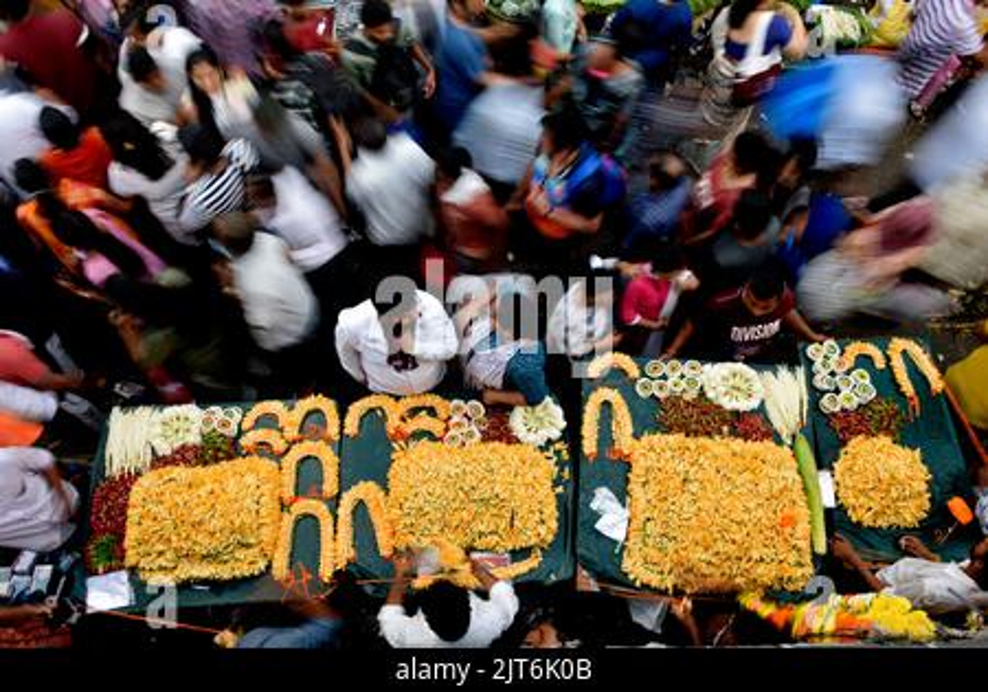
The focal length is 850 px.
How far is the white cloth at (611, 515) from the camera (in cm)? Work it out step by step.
Edge pixels: (603, 486), (618, 544)
Real size: about 34.4 cm
Size in pixels = sqrt((618 - 603)^2 + (544 - 486)^2) = 60 px
Distance = focal length * real size / size in pixels = 850 * 34.4 / 60 = 487.3 cm
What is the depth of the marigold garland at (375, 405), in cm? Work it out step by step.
Edge pixels: (343, 420), (399, 411)
Real size: about 34.5 cm
Size in pixels = sqrt((399 - 343)^2 + (420 - 411)^2) = 57 px
Distance = focal length * real size / size in pixels = 850 * 34.5 / 57 = 514.5 cm
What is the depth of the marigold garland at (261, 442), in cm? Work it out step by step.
Edge pixels: (239, 440), (289, 444)
Real size: about 30.2 cm
Size in pixels = sqrt((289 - 239)^2 + (444 - 440)^2) = 50 px
Distance = focal length * real size / size in pixels = 850 * 30.2 / 50 = 513.4 cm
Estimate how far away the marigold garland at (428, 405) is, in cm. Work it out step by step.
Edge pixels: (399, 402), (450, 407)
Real size: about 31.5 cm
Size in pixels = sqrt((450 - 399)^2 + (407 - 402)^2) = 51 px
Distance = focal length * real size / size in pixels = 850 * 31.5 / 51 = 525.0 cm
